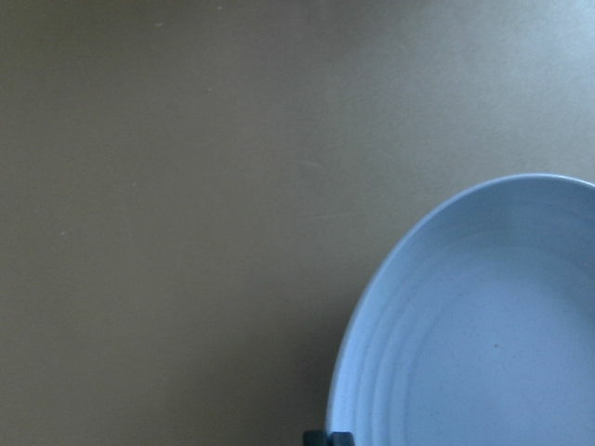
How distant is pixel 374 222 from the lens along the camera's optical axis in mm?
225

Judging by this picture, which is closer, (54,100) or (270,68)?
(54,100)

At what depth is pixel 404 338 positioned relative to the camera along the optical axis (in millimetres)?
184

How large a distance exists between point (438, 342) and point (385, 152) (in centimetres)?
10.2

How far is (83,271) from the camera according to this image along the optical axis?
182 mm

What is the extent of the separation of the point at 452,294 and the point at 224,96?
142 millimetres

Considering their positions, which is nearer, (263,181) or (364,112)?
(263,181)

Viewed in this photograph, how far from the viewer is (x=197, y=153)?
204 mm

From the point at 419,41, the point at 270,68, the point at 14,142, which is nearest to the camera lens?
the point at 14,142

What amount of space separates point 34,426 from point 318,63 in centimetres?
21.0

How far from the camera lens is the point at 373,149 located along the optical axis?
0.232 meters

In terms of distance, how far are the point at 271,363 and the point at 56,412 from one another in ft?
0.291

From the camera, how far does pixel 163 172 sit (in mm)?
198

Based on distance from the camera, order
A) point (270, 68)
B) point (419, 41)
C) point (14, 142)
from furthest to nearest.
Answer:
point (419, 41) → point (270, 68) → point (14, 142)

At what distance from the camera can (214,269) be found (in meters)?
0.198

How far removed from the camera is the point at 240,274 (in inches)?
7.91

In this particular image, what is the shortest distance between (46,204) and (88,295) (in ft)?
0.138

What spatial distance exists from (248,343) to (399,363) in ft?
0.220

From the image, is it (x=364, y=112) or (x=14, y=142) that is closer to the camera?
(x=14, y=142)

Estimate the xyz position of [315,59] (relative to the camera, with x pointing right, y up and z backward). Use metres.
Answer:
(0.009, 0.088, -0.230)

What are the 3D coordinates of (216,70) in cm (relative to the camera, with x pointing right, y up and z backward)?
(-4.0, 7.7, -21.3)

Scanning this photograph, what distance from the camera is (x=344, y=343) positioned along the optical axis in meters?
0.167

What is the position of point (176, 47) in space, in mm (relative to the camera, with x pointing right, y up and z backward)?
(-59, 86, -209)
